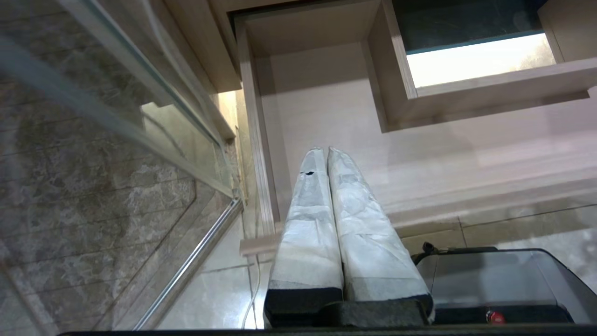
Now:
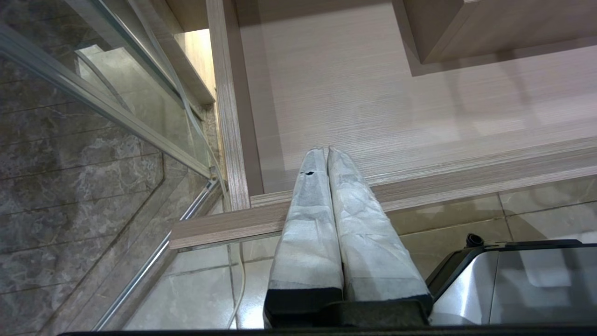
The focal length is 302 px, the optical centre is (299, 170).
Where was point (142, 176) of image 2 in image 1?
[179, 195]
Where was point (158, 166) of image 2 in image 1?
[191, 187]
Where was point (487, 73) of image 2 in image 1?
[436, 130]
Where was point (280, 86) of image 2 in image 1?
[289, 139]
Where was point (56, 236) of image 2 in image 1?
[113, 242]
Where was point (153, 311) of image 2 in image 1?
[189, 301]
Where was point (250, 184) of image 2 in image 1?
[274, 214]
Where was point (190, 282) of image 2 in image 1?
[217, 278]
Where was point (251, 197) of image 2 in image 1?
[275, 224]
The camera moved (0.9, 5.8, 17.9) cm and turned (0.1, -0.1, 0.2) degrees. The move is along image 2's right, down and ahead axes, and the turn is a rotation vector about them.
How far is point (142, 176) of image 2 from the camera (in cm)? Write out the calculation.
Same point in image 1: (179, 195)
Lens distortion: small
Without the rotation = (179, 195) rotated by (-0.1, 0.1, -0.2) degrees = (180, 196)
Disparity in x = 180 - 142 = 38 px
Pixels from centre = 180 - 299 = -119 px
Depth = (focal length * move right - pixels from centre * move ahead) / disparity = (302 * 0.9 - (-119) * 17.9) / 38 = (271.8 - (-2130.1)) / 38 = 2401.9 / 38 = 63.2 cm
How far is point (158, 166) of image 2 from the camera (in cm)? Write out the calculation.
Same point in image 1: (191, 187)
Lens distortion: small
Without the rotation = (191, 187) rotated by (-0.1, 0.1, -0.2) degrees = (192, 188)
Disparity in x = 192 - 158 = 34 px
Pixels from centre = 192 - 299 = -107 px
Depth = (focal length * move right - pixels from centre * move ahead) / disparity = (302 * 0.9 - (-107) * 17.9) / 34 = (271.8 - (-1915.3)) / 34 = 2187.1 / 34 = 64.3 cm
